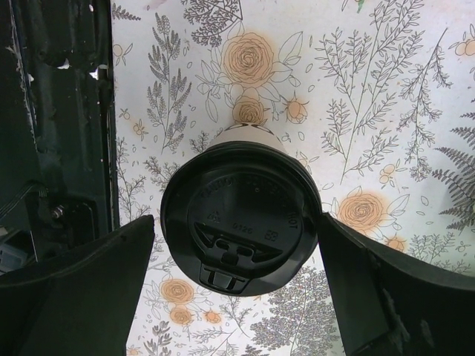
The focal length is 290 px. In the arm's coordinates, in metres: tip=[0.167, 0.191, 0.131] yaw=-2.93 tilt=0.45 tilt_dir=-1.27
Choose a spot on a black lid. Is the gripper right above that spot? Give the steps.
Black lid: at (241, 207)
Where the gripper would land: (235, 217)
Offset right in the picture ≈ 0.003 m
Offset up in the picture ≈ 0.006 m
Picture right, in the arm's axes = (cos(yaw), sin(yaw)) = (cos(-2.93), sin(-2.93)) = (-0.978, -0.210)
Picture up, in the arm's axes = (-sin(yaw), cos(yaw)) = (0.210, -0.978)
Move = offset right × picture right + offset up × picture up = 0.003 × (-0.978, -0.210) + 0.006 × (0.210, -0.978) = (-0.002, -0.006) m
Target = tip + move = (0.167, 0.191) + (-0.002, -0.006) = (0.165, 0.185) m
Length of the move = √((-0.002)² + (-0.006)²) = 0.006 m
Lined up (within 0.02 m)? 0.006 < 0.02, so yes
